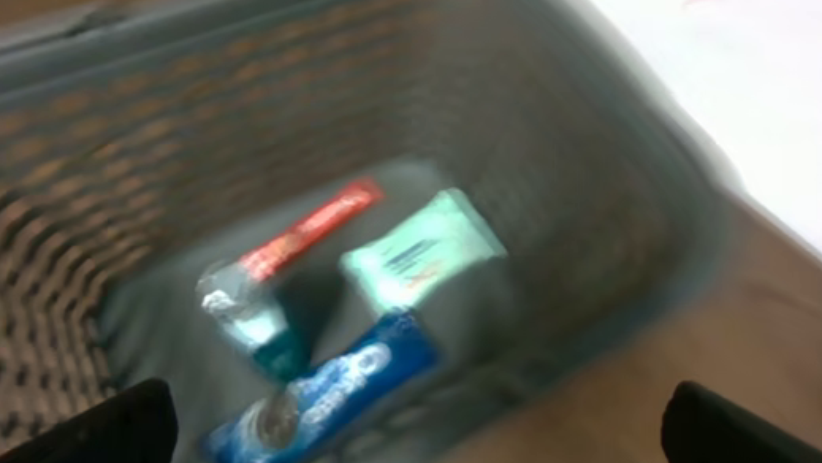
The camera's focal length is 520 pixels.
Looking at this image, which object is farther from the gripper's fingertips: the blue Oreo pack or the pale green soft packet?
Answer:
The pale green soft packet
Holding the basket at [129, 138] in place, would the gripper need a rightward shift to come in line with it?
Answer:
No
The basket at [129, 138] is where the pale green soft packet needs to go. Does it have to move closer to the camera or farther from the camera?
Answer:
Closer
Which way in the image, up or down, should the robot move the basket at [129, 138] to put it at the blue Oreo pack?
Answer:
Down
